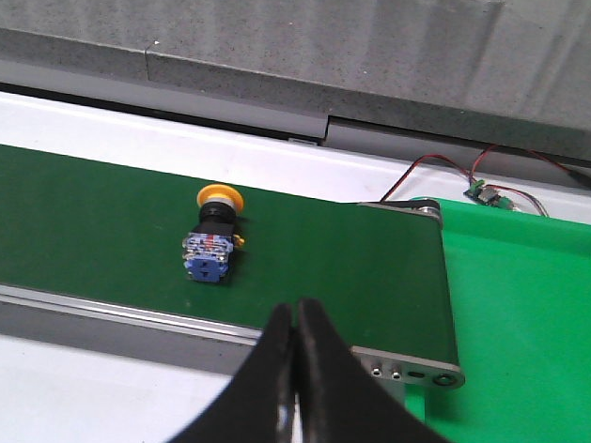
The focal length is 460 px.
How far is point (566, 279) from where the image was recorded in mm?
476

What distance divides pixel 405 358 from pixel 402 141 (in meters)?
0.34

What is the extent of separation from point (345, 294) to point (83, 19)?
499mm

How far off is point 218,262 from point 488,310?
26.4 centimetres

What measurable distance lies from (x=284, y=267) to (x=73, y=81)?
408mm

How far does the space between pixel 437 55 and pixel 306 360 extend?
2.065ft

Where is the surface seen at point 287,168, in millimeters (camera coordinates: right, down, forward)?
(-10, -65, 564)

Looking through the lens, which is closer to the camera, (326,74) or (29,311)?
(29,311)

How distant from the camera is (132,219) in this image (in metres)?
0.38

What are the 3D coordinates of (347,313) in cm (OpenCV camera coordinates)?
(3.8, 6.7, 34.0)

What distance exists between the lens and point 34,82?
1.941 feet

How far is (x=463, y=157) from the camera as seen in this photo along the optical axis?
0.59 metres

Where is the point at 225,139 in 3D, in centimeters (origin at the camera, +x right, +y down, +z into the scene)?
(-9.1, -10.6, 59.2)

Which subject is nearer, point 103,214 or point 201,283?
point 201,283

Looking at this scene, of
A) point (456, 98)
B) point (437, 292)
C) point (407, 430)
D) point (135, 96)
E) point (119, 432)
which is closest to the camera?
point (407, 430)

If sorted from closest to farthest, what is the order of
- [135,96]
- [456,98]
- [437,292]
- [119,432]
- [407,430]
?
[407,430] → [119,432] → [437,292] → [456,98] → [135,96]

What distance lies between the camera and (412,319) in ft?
1.12

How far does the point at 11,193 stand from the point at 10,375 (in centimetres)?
14.6

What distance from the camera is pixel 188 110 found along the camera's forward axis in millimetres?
598

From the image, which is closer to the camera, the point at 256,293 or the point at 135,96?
the point at 256,293

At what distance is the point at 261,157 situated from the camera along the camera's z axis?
22.58 inches

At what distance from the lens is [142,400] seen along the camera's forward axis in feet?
1.14

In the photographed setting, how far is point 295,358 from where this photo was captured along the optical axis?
0.09m
